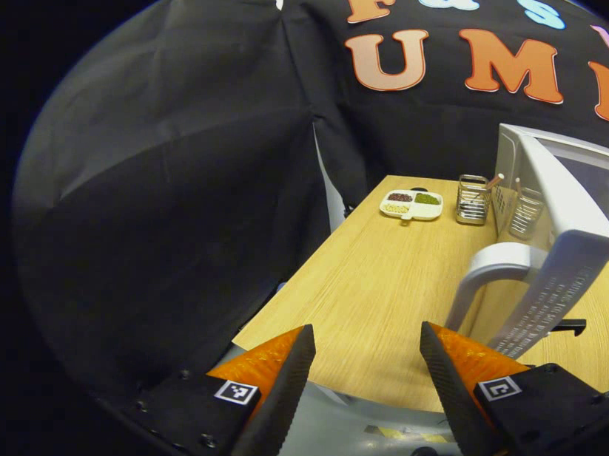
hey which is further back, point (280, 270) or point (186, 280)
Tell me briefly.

Point (280, 270), I'd say.

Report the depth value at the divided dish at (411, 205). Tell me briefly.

Depth: 60.1 centimetres.

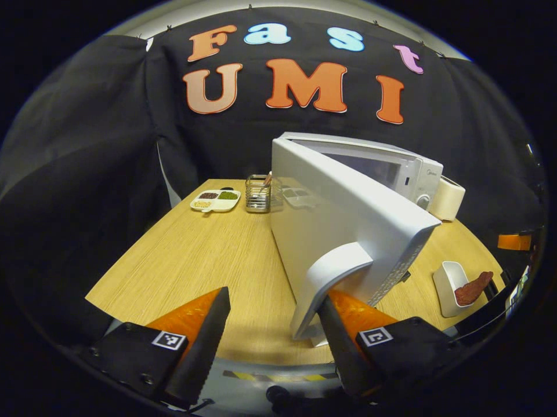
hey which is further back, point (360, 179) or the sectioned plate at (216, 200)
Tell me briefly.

The sectioned plate at (216, 200), I'd say.

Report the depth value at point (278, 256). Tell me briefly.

Depth: 42.9 centimetres.

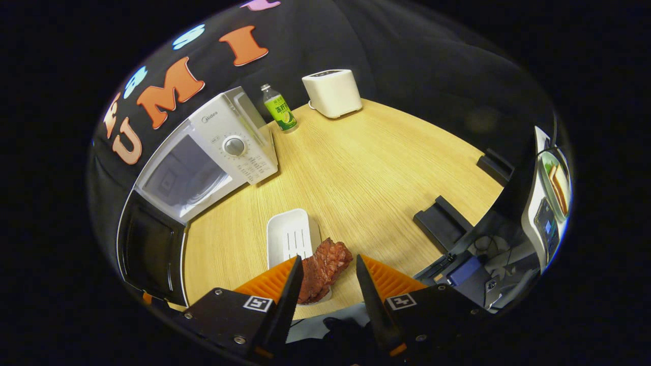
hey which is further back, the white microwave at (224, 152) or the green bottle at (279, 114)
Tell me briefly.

The green bottle, I'd say.

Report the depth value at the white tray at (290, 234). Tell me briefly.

Depth: 25.4 centimetres.

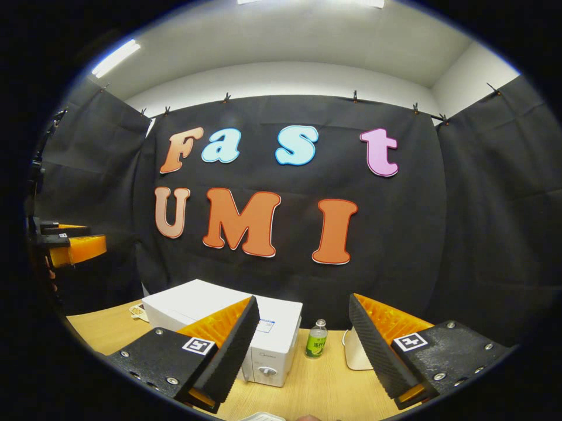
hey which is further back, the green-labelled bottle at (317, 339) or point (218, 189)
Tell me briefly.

Point (218, 189), I'd say.

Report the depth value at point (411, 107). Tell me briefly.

Depth: 73.0 centimetres.

